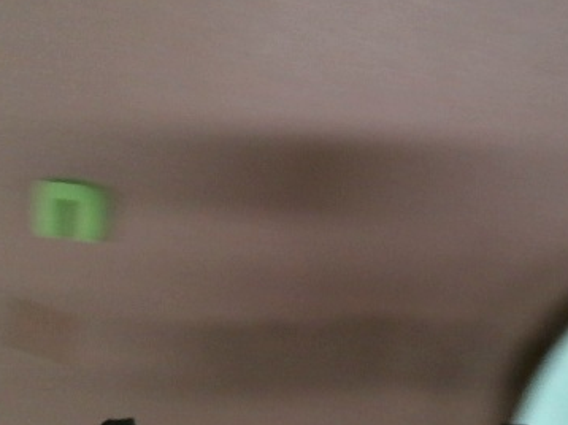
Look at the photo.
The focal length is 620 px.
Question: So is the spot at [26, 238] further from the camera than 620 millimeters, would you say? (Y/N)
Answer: N

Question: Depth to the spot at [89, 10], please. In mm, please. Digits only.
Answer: 248

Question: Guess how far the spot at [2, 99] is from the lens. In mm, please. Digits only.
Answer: 259

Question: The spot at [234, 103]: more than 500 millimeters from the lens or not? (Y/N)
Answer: N

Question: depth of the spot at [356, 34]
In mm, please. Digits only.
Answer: 236

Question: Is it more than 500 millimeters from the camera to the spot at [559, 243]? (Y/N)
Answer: N

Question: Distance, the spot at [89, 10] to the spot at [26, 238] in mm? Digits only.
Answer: 97

